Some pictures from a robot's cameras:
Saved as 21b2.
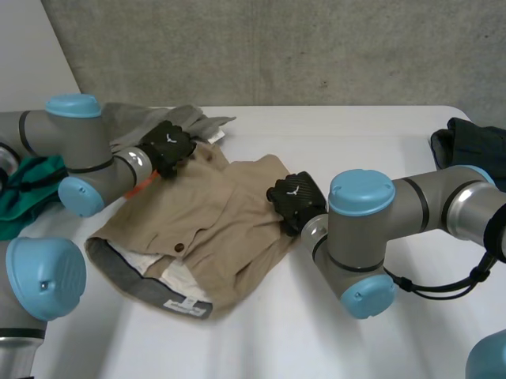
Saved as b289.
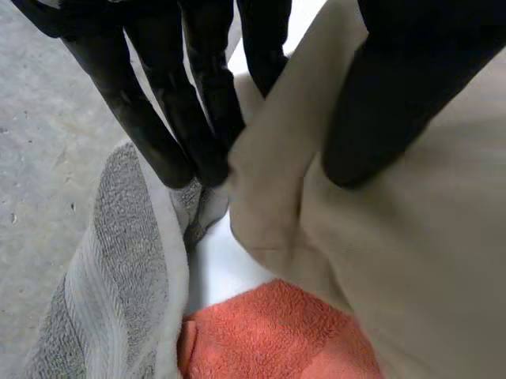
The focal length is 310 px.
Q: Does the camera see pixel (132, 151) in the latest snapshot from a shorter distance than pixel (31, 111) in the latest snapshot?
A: Yes
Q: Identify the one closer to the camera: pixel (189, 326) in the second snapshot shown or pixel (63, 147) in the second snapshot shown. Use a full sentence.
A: In the comparison between pixel (189, 326) in the second snapshot shown and pixel (63, 147) in the second snapshot shown, the closer to the camera is pixel (189, 326) in the second snapshot shown.
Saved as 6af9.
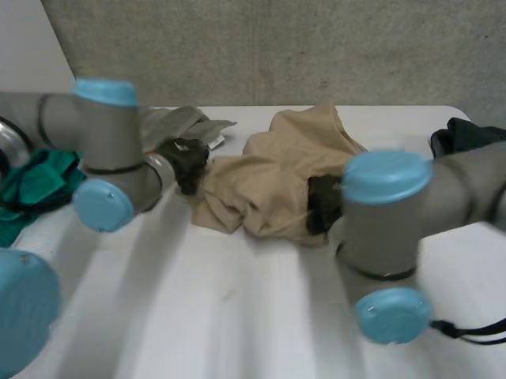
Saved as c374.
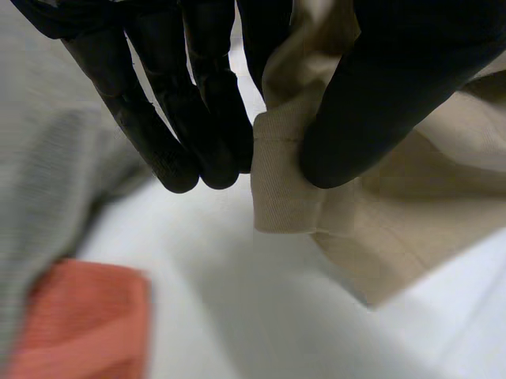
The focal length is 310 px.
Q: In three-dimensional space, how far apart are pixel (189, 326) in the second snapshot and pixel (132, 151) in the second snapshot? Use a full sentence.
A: Pixel (132, 151) in the second snapshot lies at a distance from pixel (189, 326) in the second snapshot of about 14.9 centimeters.
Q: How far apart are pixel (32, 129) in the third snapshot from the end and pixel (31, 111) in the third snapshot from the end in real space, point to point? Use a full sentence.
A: The estimated distance from pixel (31, 111) in the third snapshot from the end to pixel (32, 129) in the third snapshot from the end is 2.4 centimeters.
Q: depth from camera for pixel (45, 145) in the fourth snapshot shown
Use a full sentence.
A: Along the camera's viewing axis, pixel (45, 145) in the fourth snapshot shown is 30.2 centimeters out.
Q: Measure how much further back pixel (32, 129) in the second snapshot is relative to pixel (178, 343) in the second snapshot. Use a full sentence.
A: Depth-wise, pixel (32, 129) in the second snapshot exceeds pixel (178, 343) in the second snapshot by 21.3 centimeters.
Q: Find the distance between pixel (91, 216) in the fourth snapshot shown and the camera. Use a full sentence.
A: Pixel (91, 216) in the fourth snapshot shown has a depth from the camera of 33.1 centimeters.
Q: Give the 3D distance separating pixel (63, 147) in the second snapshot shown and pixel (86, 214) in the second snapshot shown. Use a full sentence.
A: The vector from pixel (63, 147) in the second snapshot shown to pixel (86, 214) in the second snapshot shown has a length of 9.6 centimeters.
